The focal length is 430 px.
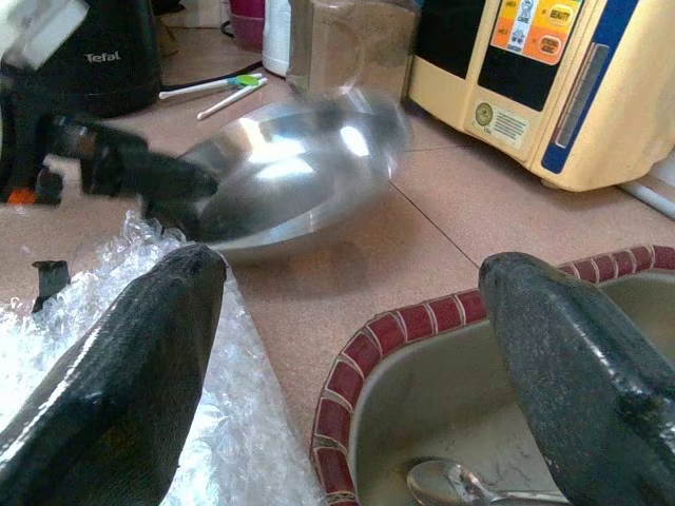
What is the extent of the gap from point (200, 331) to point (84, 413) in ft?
0.10

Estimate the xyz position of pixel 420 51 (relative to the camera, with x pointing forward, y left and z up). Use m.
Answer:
(0.432, -0.087, 0.202)

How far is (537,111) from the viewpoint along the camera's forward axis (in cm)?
31.9

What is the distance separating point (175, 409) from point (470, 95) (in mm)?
377

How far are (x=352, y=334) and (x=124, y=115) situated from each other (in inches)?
13.20

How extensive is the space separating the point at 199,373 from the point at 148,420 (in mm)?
20

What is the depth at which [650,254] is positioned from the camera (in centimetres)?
29.9

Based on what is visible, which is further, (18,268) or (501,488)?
(501,488)

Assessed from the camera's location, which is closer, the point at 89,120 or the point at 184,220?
the point at 89,120

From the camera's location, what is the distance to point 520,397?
80mm

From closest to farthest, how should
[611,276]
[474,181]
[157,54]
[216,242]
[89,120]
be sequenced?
[89,120] < [216,242] < [611,276] < [474,181] < [157,54]

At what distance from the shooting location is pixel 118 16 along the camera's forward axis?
14.54 inches

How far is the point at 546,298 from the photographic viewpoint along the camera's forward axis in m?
0.07

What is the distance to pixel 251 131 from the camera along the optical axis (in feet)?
0.98

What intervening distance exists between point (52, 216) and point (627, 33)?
38.3 cm

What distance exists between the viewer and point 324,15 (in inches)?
15.37

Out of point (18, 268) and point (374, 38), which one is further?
point (374, 38)

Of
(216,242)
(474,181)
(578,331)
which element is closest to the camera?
(578,331)

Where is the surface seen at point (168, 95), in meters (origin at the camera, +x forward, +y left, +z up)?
(0.433, 0.175, 0.156)

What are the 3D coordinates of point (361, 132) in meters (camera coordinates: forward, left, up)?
(0.294, -0.018, 0.080)

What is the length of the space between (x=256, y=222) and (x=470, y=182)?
0.20m

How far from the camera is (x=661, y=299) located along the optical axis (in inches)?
11.75

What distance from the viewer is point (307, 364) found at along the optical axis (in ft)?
0.64
